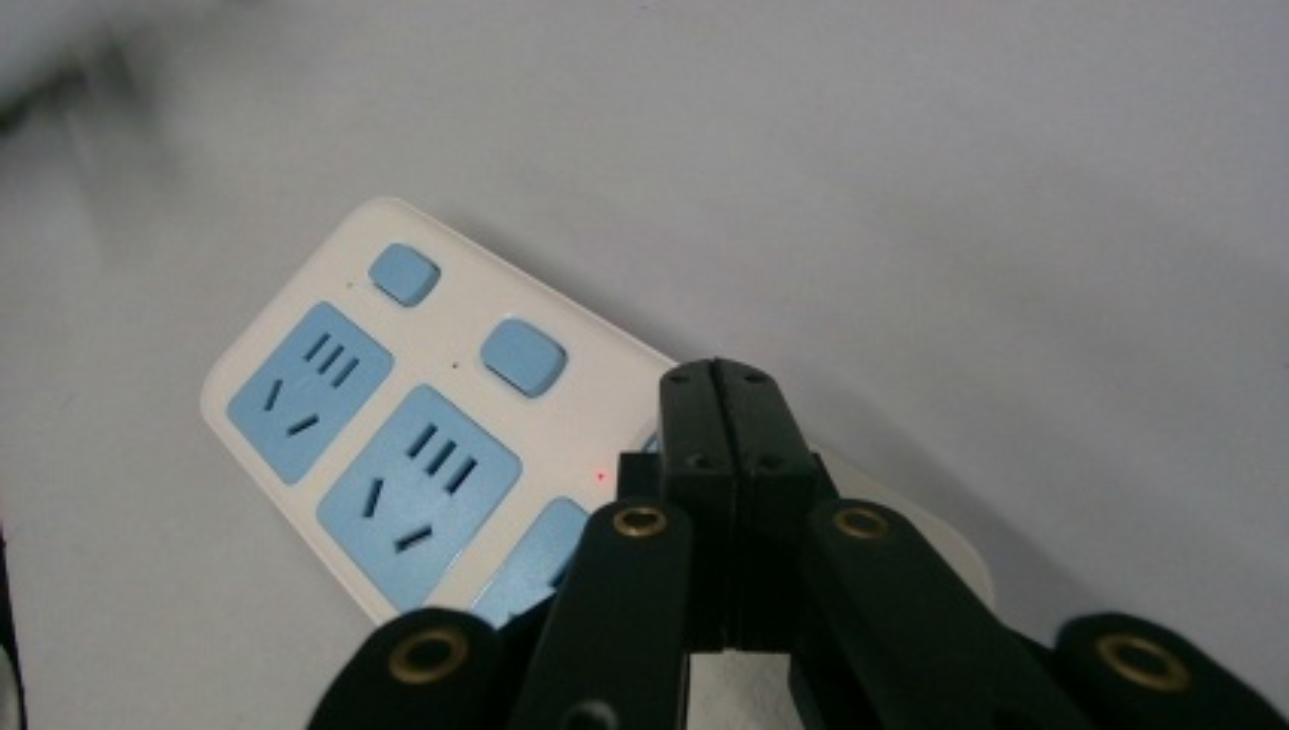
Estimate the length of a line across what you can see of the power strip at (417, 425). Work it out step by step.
True size ≈ 6.9 cm
Endpoints: (325, 564), (521, 271)
Size in pixels = √((521 − 325)² + (564 − 271)²) = 353 px
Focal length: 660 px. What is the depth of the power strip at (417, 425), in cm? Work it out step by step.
Distance = focal length × true size / size in pixels = 660 × 6.9 / 353 = 12.9 cm
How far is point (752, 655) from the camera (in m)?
0.085
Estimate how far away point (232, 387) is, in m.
0.154
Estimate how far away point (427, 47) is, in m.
0.238
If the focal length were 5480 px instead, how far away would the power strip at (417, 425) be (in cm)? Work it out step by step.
Distance = focal length × true size / size in pixels = 5480 × 6.9 / 353 = 107.1 cm
